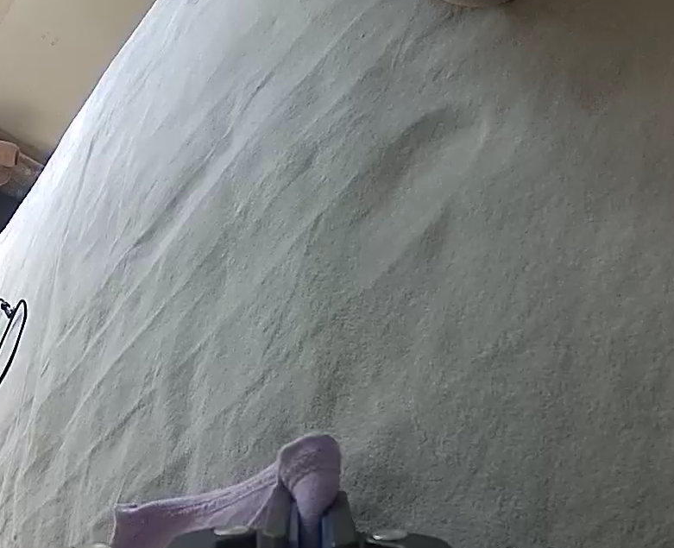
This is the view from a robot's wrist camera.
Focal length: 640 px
1. the depth at pixel (62, 81)? Tell me briefly.
Around 240.5 centimetres.
2. Need depth of pixel (267, 198) from the camera. Tell me briefly.
I'd estimate 33.7 centimetres.
3. As seen in the photo, which lies farther from the camera: pixel (195, 343) or pixel (470, 481)? Tell me briefly.
Pixel (195, 343).
4. So how far away from us is pixel (241, 401) in this picture? Tell me briefly.
It's 26.3 centimetres away.
